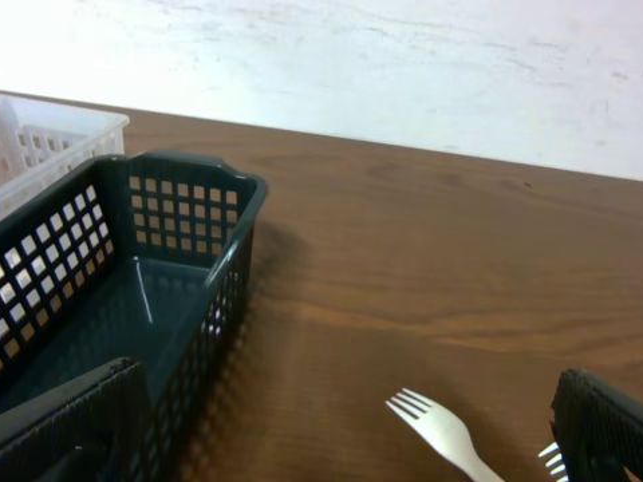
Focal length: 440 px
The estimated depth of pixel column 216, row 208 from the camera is thirty-three centimetres.
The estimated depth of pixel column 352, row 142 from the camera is fifty-eight centimetres.
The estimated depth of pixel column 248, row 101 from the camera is fifty-seven centimetres.
